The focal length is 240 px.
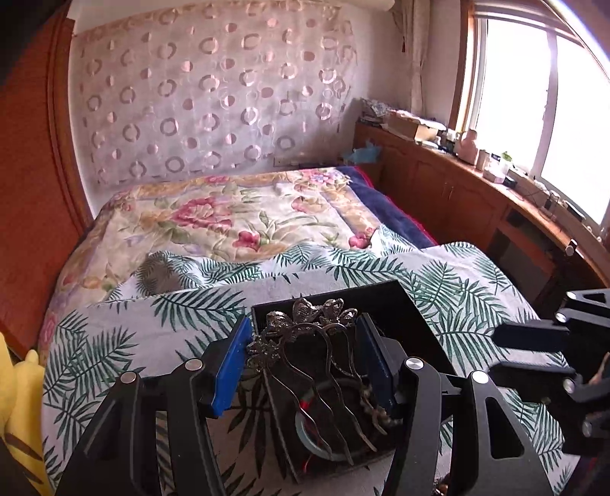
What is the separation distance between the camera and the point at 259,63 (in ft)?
4.14

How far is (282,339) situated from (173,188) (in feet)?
3.94

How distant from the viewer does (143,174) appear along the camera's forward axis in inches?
57.95

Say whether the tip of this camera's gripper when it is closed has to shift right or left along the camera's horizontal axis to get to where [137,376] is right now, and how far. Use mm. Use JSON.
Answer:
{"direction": "left", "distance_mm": 61}

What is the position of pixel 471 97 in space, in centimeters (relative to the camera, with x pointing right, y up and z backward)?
(129.3, 126.1, -113.1)

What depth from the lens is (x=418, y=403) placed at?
5.5cm

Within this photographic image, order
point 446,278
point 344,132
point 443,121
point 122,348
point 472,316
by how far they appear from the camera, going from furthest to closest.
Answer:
point 344,132 > point 443,121 > point 446,278 > point 472,316 > point 122,348

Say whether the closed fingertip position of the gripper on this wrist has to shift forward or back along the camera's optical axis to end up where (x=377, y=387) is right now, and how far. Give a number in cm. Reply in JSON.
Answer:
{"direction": "back", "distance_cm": 5.4}

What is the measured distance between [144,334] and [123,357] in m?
0.04

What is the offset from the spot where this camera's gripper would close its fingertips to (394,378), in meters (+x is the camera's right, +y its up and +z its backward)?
(0.031, -0.006, 0.061)

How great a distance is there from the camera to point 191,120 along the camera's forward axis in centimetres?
138.2

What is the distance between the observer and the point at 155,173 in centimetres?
151.5

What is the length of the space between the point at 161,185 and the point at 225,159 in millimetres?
797

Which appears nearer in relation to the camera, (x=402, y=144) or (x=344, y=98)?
(x=402, y=144)

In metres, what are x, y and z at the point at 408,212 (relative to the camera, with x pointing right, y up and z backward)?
(0.744, 0.336, -1.547)

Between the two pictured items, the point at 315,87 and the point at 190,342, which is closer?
the point at 190,342

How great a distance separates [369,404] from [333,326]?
9.3 cm

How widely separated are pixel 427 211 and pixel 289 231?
41.55 inches

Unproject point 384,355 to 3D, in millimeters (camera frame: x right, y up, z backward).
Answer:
(31, -37, -81)

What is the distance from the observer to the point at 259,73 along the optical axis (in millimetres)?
1318

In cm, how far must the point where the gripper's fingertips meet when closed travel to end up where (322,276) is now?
14.3

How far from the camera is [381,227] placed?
87.5 centimetres

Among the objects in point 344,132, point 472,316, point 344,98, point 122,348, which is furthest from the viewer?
point 344,132

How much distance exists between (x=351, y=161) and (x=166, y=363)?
173.6 centimetres

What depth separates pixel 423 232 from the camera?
2.877 feet

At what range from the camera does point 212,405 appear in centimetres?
6.1

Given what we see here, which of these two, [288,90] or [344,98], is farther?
[344,98]
